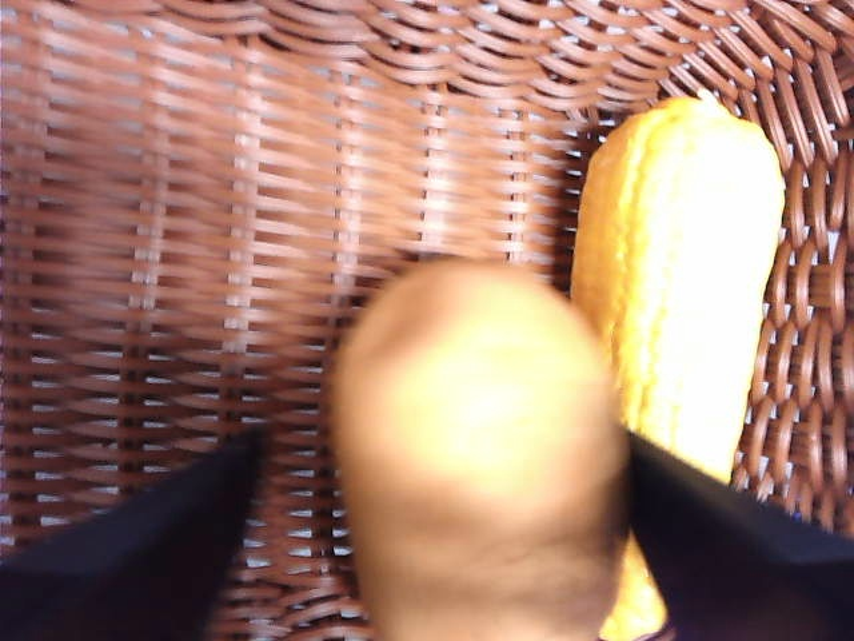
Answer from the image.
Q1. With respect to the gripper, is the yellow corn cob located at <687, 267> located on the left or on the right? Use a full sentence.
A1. Measured against the claw, the yellow corn cob located at <687, 267> lies right.

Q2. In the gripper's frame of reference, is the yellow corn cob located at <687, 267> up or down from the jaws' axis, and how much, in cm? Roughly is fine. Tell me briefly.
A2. You'd move 4 cm up.

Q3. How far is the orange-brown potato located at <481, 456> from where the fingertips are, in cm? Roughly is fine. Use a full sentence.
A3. Right now, the orange-brown potato located at <481, 456> is 4 cm from the gripper tips.

